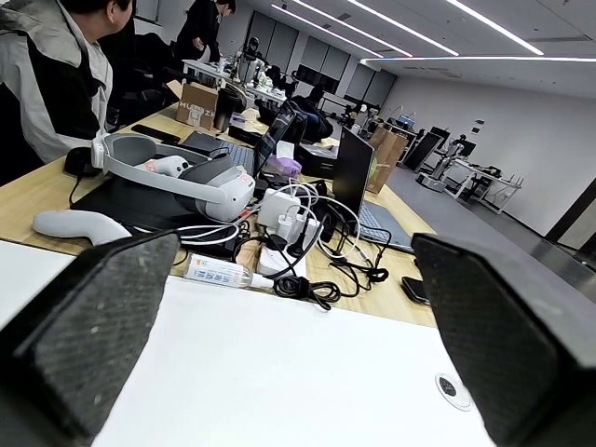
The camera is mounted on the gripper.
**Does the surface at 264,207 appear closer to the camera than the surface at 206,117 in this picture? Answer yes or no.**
yes

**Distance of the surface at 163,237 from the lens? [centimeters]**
8.4

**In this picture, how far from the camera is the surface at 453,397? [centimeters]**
41.6

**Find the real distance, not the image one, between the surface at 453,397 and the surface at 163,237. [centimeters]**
49.4

